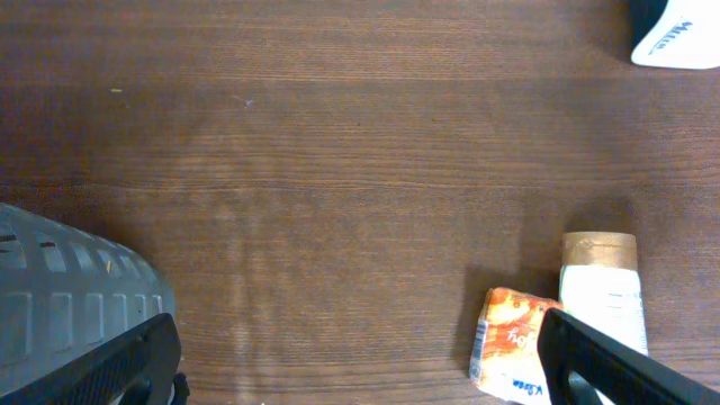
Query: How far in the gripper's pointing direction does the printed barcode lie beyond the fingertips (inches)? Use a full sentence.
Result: The along-axis distance from the fingertips to the printed barcode works out to 5.2 inches.
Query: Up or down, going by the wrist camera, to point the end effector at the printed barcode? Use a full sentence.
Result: The gripper, to aim squarely at the printed barcode, must move in the image down.
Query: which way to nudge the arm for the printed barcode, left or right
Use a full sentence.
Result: With the gripper as reference, the printed barcode sits to the right.
